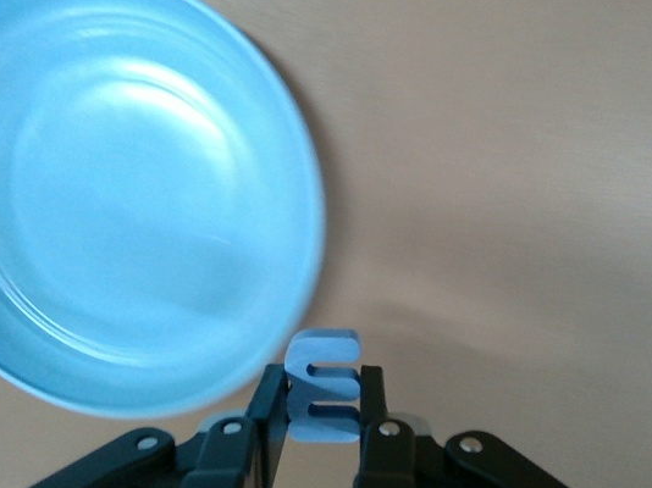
Q1. is the pale blue letter at pixel <324, 383> behind the point at <499, 293> depth-wise
(yes/no)
A1. no

Q2. which is nearer, the point at <453, 59> or the point at <108, 337>
A2. the point at <453, 59>

Q3. Please tell me the depth of the point at <241, 343> as seen from the camera. I need it in millimeters.
A3. about 228 millimetres

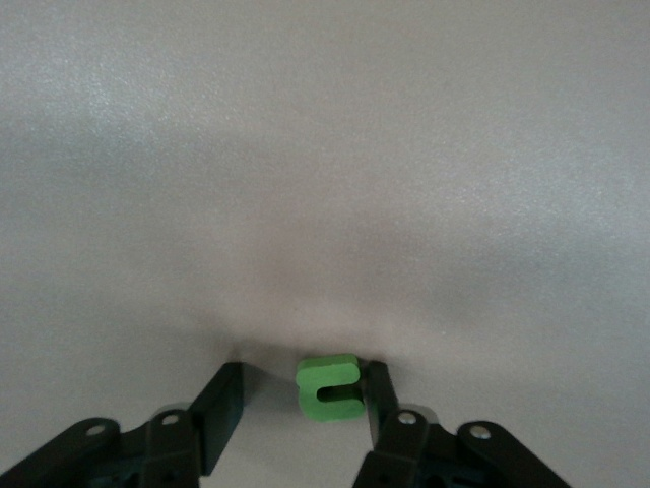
Q4. Please tell me the depth of the green letter at pixel <328, 386> as seen from the camera. I need it in millimeters.
A4. about 152 millimetres

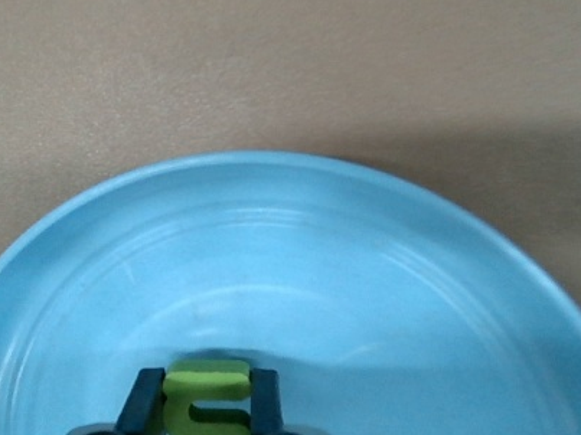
Q5. Please tell me the depth of the point at <349, 258> as seen from the camera. I need it in millimeters.
A5. about 160 millimetres

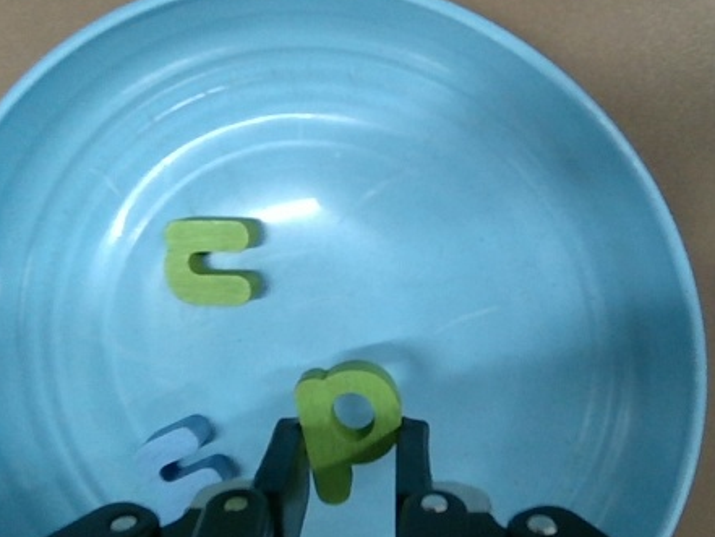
Q6. Please tell me the depth of the point at <328, 30> as seen from the camera. I need it in millimeters.
A6. about 152 millimetres

